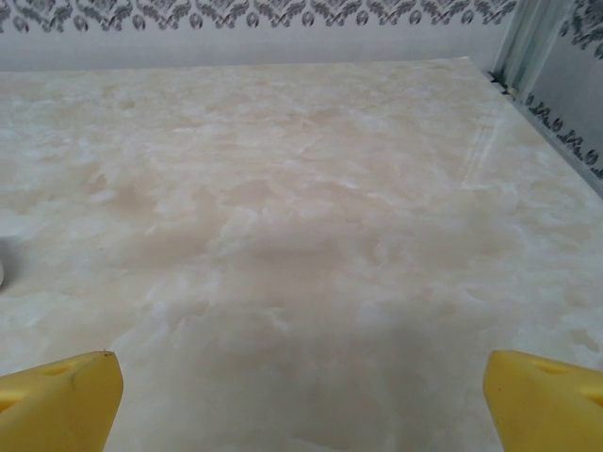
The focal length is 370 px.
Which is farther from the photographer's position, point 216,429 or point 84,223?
point 84,223

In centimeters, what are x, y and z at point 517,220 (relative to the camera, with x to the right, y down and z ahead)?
(14.7, -0.6, 25.0)

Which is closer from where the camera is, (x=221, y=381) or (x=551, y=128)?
(x=221, y=381)

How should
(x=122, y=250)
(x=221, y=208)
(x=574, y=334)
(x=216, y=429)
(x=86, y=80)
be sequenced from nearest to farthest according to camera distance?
(x=216, y=429) < (x=574, y=334) < (x=122, y=250) < (x=221, y=208) < (x=86, y=80)

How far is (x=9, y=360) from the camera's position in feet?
0.589

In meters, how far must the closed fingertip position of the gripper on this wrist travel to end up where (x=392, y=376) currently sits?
0.100

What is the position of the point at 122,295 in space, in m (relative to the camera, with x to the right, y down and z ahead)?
(-0.100, 0.036, 0.206)

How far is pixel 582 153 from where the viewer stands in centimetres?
36.9

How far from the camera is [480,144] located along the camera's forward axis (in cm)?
31.2

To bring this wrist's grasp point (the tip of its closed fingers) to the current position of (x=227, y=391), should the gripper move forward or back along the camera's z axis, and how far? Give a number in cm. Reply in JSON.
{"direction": "forward", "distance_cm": 7.8}

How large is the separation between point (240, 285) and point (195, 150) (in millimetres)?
142

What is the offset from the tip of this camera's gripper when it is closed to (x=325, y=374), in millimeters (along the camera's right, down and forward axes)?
(11, 34, 83)

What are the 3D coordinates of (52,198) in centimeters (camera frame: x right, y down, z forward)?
(-17.7, -2.3, 26.0)

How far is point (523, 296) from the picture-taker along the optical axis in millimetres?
208

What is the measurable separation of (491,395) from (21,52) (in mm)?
521

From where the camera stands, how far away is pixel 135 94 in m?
0.365

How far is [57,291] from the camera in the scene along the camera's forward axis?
0.207 meters

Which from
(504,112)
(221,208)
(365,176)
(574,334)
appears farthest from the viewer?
(504,112)

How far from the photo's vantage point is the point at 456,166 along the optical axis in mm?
290

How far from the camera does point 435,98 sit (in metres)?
0.366

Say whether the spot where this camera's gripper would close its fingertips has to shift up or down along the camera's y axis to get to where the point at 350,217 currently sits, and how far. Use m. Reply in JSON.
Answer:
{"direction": "up", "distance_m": 0.044}

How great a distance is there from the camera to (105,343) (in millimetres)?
186

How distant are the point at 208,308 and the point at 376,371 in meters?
0.093

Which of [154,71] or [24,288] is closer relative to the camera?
[24,288]

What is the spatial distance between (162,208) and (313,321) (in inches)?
5.22

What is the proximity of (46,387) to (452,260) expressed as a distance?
0.690ft

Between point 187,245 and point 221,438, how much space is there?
0.115m
